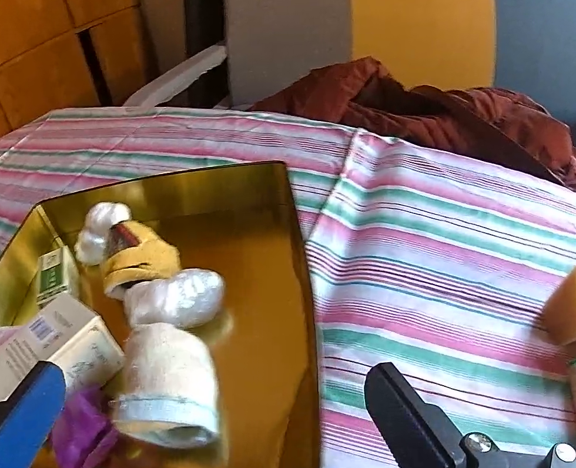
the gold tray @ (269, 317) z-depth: 26.9 cm
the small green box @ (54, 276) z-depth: 26.6 cm
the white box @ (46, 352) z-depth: 17.9 cm
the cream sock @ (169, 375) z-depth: 17.4 cm
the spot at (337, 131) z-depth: 47.8 cm
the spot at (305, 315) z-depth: 26.6 cm
